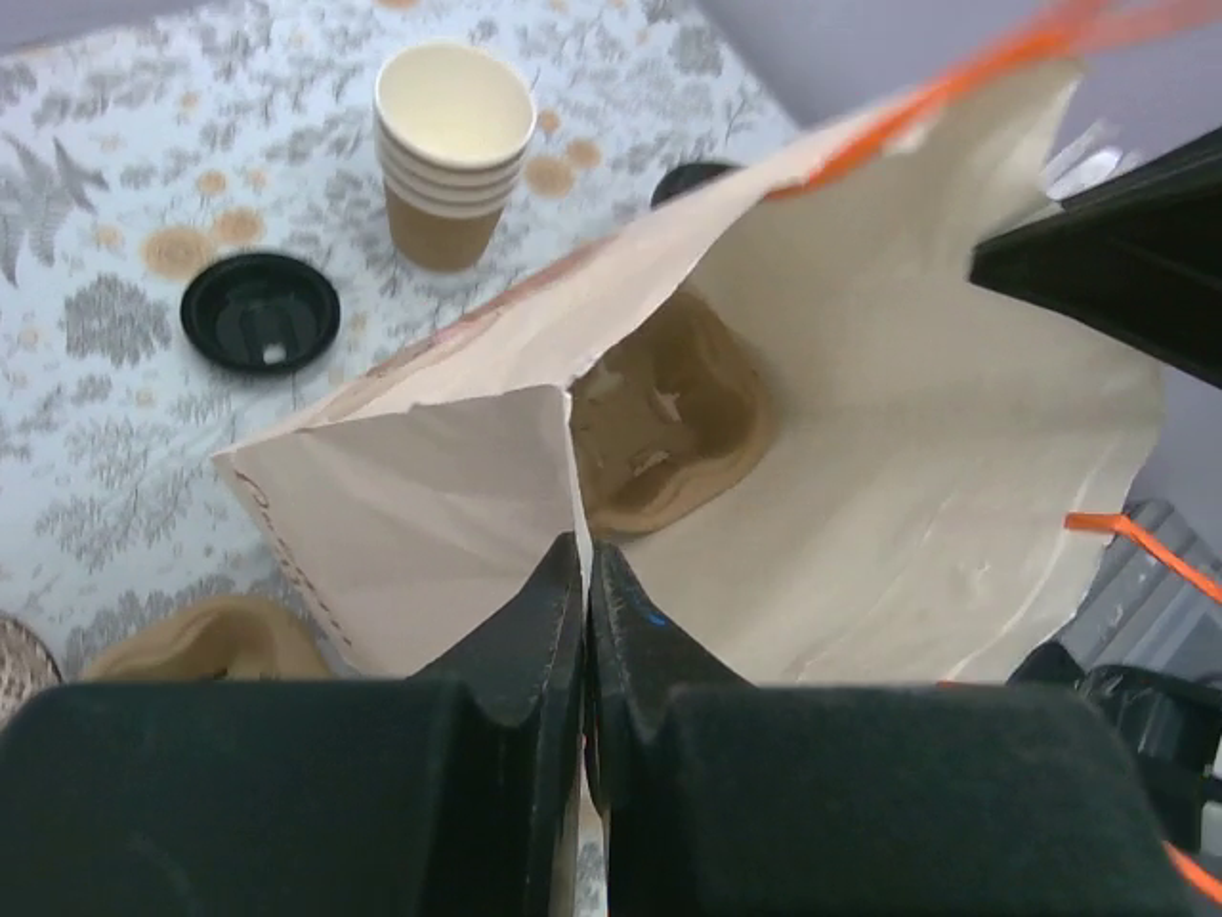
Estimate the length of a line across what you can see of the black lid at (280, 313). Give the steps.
Actual size ≈ 8.8 cm
Opposite edges: (182, 313), (338, 313)
Size in the image = 338 - 182 = 156 px
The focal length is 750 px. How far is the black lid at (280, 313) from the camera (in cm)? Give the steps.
Depth = focal length * actual size / size in the image = 750 * 8.8 / 156 = 42.3 cm
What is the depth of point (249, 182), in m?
0.501
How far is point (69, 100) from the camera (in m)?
0.486
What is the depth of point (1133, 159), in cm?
52.2
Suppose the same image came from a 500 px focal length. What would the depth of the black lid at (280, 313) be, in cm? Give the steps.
Depth = focal length * actual size / size in the image = 500 * 8.8 / 156 = 28.2 cm
